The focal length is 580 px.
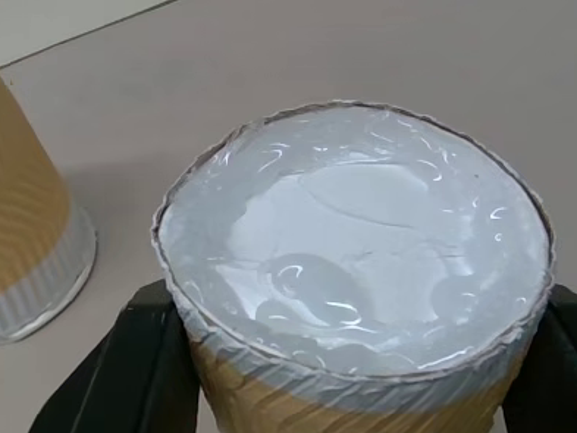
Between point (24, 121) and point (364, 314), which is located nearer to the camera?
point (364, 314)

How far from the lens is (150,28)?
0.317 meters

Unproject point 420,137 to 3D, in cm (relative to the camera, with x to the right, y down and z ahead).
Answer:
(2.1, -1.3, 9.4)

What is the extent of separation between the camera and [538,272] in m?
0.074

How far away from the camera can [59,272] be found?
188 millimetres

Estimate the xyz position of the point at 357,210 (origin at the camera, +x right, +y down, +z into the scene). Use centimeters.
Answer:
(1.0, -0.1, 8.6)

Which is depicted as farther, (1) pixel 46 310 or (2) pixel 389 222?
(1) pixel 46 310

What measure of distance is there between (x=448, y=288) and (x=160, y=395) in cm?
3.8

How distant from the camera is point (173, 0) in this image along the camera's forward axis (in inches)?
13.42

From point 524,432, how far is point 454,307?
0.089ft

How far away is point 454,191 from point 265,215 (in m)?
0.028

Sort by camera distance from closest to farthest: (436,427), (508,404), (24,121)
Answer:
(436,427) → (508,404) → (24,121)

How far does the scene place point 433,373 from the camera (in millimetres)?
64

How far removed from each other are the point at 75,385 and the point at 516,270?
0.057 m

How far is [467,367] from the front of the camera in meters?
0.065

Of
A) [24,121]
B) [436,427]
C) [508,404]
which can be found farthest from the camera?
[24,121]

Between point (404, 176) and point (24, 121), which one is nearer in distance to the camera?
point (404, 176)

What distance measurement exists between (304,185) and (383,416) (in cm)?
3.8

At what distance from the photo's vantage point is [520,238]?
0.079 metres

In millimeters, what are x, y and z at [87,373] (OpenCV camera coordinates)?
(-25, 20, 72)

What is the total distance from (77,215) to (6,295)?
0.126 ft

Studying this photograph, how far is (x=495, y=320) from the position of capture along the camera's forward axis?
69mm

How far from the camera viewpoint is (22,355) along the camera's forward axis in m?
0.180
